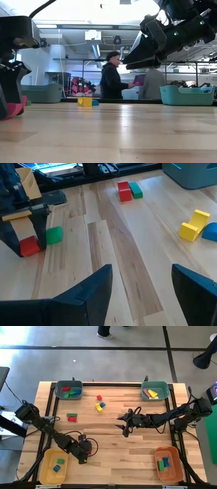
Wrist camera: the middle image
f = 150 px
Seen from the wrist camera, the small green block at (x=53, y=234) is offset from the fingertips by 16.6 cm to the left.
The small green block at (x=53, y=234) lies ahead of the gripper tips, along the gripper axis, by 19.2 cm.
